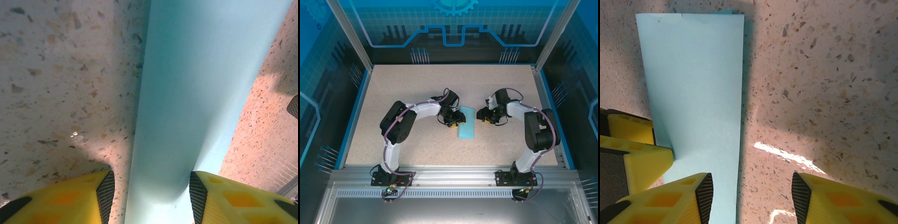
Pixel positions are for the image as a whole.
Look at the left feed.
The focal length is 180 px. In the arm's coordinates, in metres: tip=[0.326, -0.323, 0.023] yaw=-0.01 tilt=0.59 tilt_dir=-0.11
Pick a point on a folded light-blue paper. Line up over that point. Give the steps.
Folded light-blue paper: at (195, 84)
Going straight down, the gripper lands at: (151, 178)
Offset right in the picture ≈ 0.015 m
Offset up in the picture ≈ 0.051 m
Picture right, in the arm's axes = (cos(yaw), sin(yaw)) = (cos(-0.01), sin(-0.01)) = (1.000, -0.010)
Picture up, in the arm's axes = (-sin(yaw), cos(yaw)) = (0.010, 1.000)
Move = offset right × picture right + offset up × picture up = 0.015 × (1.000, -0.010) + 0.051 × (0.010, 1.000) = (0.016, 0.051) m
Target = tip + move = (0.326, -0.323) + (0.016, 0.051) = (0.342, -0.272) m
Distance to move = √(0.016² + 0.051²) = 0.053 m
Lined up already (within 0.02 m)? 0.053 ≥ 0.02, so no
